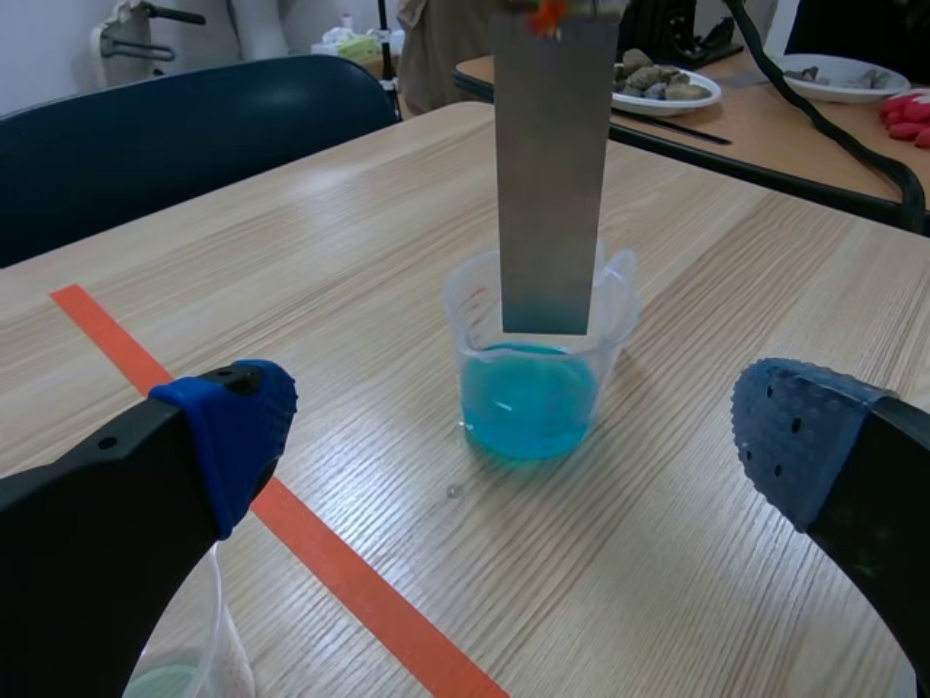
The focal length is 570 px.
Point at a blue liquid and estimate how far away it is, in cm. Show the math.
Position in the image: (528, 406)
Endpoints: (462, 401), (593, 401)
Size in pixels = 593 − 462 = 131 px
True size ≈ 6.7 cm
Depth = focal length × true size ÷ size in pixels = 570 × 6.7 ÷ 131 = 29.2 cm
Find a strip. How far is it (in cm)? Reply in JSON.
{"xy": [411, 639], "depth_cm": 24.0}
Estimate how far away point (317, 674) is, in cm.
22.9
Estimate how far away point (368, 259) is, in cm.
46.1
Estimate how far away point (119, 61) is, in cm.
180.9
